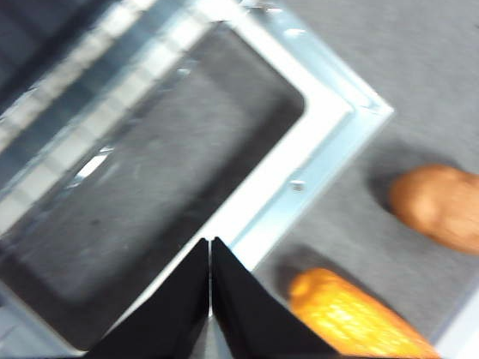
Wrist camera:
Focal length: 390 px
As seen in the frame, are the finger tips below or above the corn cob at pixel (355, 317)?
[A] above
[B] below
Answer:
[A]
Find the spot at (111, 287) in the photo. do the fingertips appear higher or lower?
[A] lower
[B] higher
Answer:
[B]
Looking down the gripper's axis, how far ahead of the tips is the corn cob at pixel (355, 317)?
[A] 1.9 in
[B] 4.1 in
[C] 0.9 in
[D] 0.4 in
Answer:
[B]
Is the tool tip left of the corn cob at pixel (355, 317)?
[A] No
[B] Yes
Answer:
[B]
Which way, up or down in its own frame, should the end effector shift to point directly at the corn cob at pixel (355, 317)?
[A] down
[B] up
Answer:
[A]
